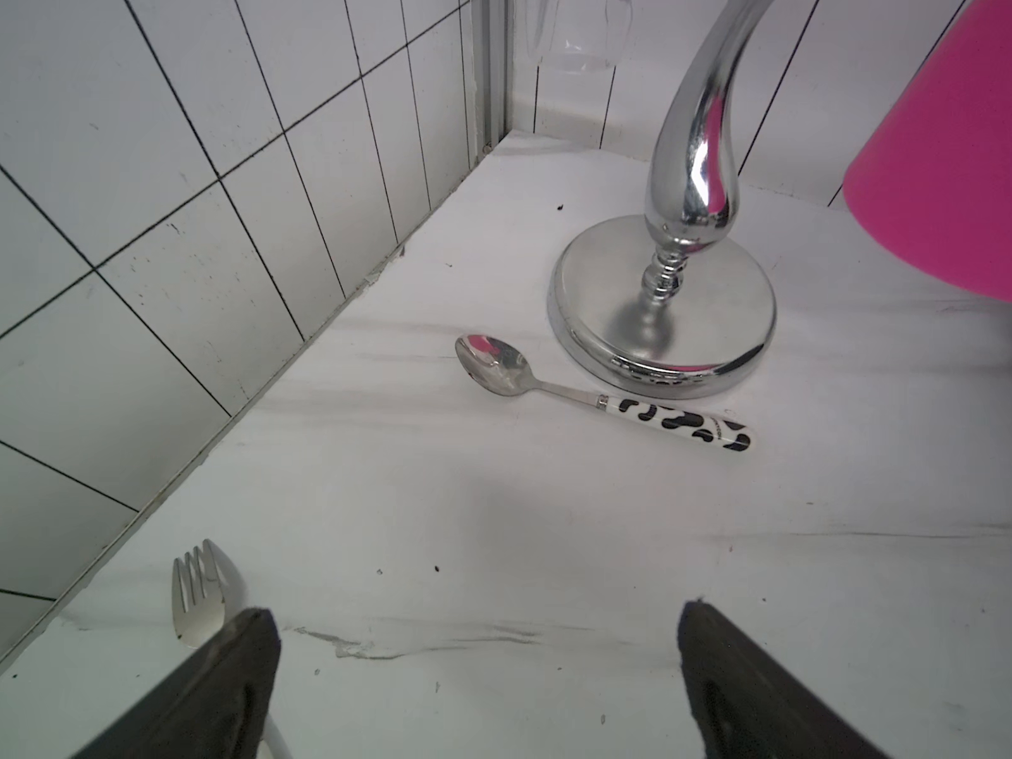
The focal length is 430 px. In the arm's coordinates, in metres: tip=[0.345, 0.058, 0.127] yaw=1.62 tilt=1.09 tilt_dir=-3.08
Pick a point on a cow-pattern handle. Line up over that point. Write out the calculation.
Cow-pattern handle: pixel (665, 418)
Going straight down, the gripper lands at: (466, 665)
Gap right in the image ≈ 0.119 m
Gap up in the image ≈ 0.116 m
Image right, in the arm's axes = (cos(yaw), sin(yaw)) = (cos(1.62), sin(1.62)) = (-0.049, 0.999)
Image up, in the arm's axes = (-sin(yaw), cos(yaw)) = (-0.999, -0.049)
Move = gap right × image right + gap up × image up = 0.119 × (-0.049, 0.999) + 0.116 × (-0.999, -0.049) = (-0.122, 0.113) m
Target = tip + move = (0.345, 0.058) + (-0.122, 0.113) = (0.223, 0.171) m
Distance to move = √((-0.122)² + 0.113²) = 0.166 m
Lined up before the move (within 0.02 m)? 0.166 ≥ 0.02, so no
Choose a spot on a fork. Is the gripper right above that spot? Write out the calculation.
Fork: pixel (195, 598)
Going straight down, the gripper lands at: (466, 665)
Gap right in the image ≈ -0.141 m
Gap up in the image ≈ 0.028 m
Image right, in the arm's axes = (cos(yaw), sin(yaw)) = (cos(1.62), sin(1.62)) = (-0.049, 0.999)
Image up, in the arm's axes = (-sin(yaw), cos(yaw)) = (-0.999, -0.049)
Move = gap right × image right + gap up × image up = -0.141 × (-0.049, 0.999) + 0.028 × (-0.999, -0.049) = (-0.021, -0.142) m
Target = tip + move = (0.345, 0.058) + (-0.021, -0.142) = (0.324, -0.084) m
Distance to move = √((-0.021)² + (-0.142)²) = 0.144 m
Lined up (within 0.02 m)? 0.144 ≥ 0.02, so no
